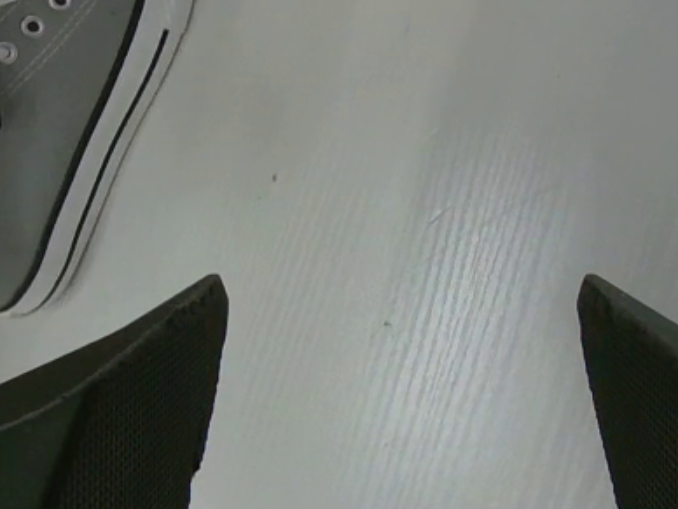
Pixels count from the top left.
Input: From the camera, how far is pixel 628,289 (centimeters)? Digits only.
Output: 22.7
Input: From the camera, how far is pixel 516,303 (centimeters)? Digits only.
Output: 24.7
Input: From the camera, how far is pixel 207,488 (centimeters)? Digits only.
Output: 31.9
Input: From the camera, how far is pixel 401,359 (centimeters)? Digits only.
Output: 27.1
